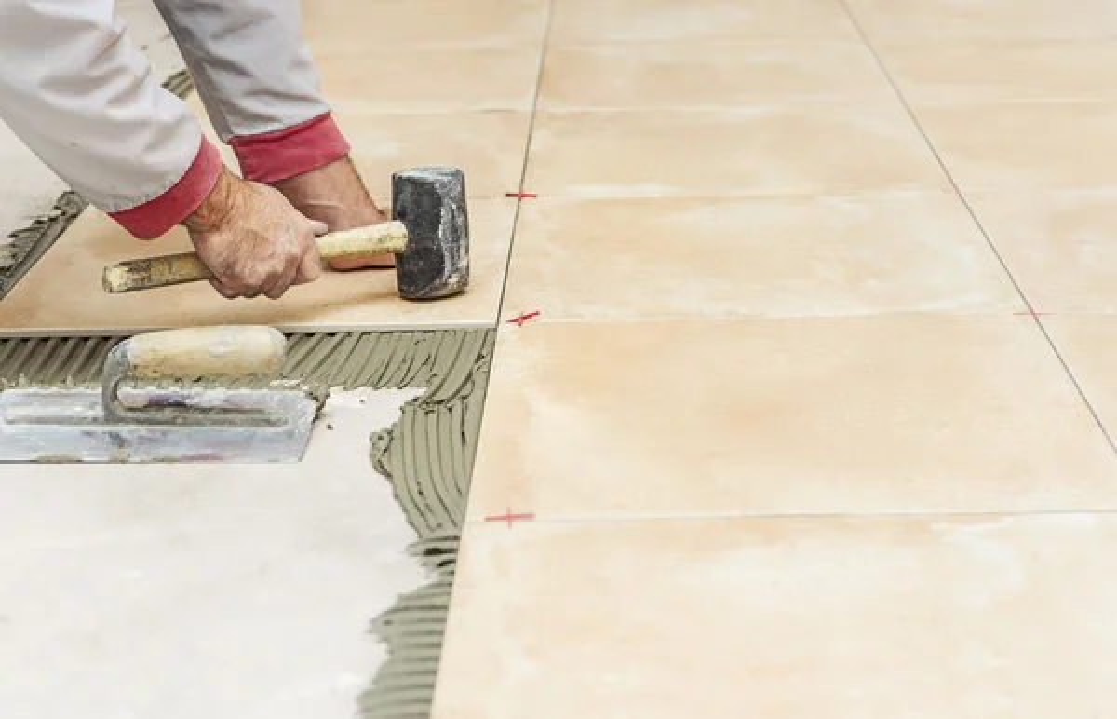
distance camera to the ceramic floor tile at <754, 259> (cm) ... 197.5
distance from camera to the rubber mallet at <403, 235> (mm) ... 1845
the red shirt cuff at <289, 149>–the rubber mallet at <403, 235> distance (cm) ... 17.2
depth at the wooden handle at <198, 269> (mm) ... 1758
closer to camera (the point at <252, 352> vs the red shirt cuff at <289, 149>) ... point at <252, 352>
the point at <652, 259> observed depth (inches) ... 78.2
